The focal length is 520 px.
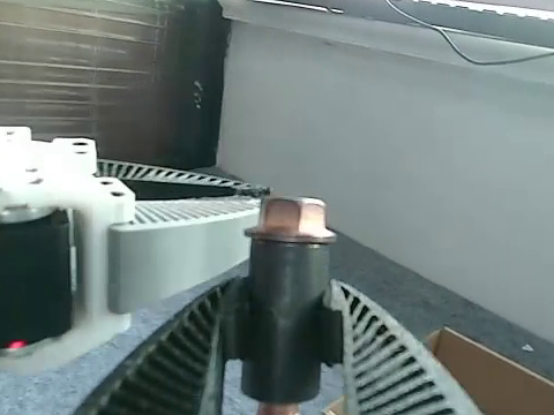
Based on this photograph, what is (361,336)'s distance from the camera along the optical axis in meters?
0.102

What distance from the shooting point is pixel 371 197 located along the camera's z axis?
0.640 metres

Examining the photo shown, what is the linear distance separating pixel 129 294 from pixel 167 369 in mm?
51

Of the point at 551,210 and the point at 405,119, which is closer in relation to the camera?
the point at 551,210

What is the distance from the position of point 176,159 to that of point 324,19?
36.4 cm

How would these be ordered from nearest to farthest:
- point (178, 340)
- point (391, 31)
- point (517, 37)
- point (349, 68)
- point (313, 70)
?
point (178, 340) < point (517, 37) < point (391, 31) < point (349, 68) < point (313, 70)

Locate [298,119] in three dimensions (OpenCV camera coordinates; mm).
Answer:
(29, -122, 715)

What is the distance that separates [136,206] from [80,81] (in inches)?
25.37

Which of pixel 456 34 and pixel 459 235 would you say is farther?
pixel 459 235

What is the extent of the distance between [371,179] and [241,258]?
1.616 feet

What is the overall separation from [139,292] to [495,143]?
45.2 cm

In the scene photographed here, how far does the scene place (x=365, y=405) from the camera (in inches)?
3.33

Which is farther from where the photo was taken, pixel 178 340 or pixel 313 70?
pixel 313 70

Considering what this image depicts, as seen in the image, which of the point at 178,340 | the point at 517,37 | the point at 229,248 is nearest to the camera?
the point at 178,340

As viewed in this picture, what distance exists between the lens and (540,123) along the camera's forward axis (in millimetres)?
467

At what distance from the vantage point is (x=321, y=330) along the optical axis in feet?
0.379

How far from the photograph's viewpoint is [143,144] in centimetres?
81.9

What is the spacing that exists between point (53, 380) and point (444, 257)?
1.304 ft

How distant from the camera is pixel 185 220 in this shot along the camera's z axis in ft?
0.473

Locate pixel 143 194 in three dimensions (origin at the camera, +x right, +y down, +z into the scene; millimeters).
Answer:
(-46, -5, 183)

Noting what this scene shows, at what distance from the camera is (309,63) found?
682mm

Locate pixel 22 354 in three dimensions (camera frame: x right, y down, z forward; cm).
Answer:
(-6.1, 3.6, 13.3)

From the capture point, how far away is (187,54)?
822mm
